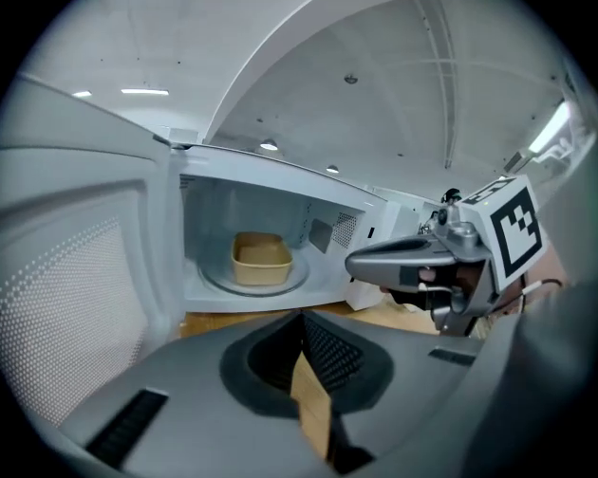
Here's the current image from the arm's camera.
**camera-to-spot at pixel (369,129) minus camera-to-spot at pixel (173,297)?**
~3.106 m.

**camera-to-spot at pixel (260,176) minus camera-to-spot at pixel (201,164)?**
~0.033 m.

**camera-to-spot at pixel (269,110) minus camera-to-spot at pixel (349,323)?**
~3.154 m.

